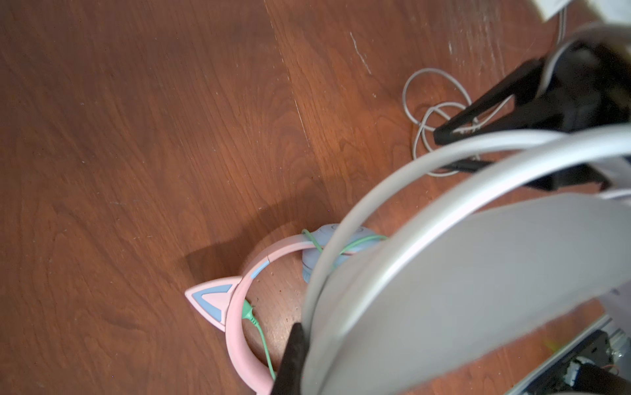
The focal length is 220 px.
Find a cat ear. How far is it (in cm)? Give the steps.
Pixel: (209, 297)
Opposite edges: (187, 289), (229, 302)
Apparent span = √((229 - 187)² + (302 - 289)²) = 44 px
Physical span ≈ 3.9 cm
Distance from the camera = focal length · physical span / apparent span = 220 · 3.9 / 44 = 19.5 cm
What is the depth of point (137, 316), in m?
0.222
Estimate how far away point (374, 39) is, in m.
0.284
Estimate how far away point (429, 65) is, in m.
0.306
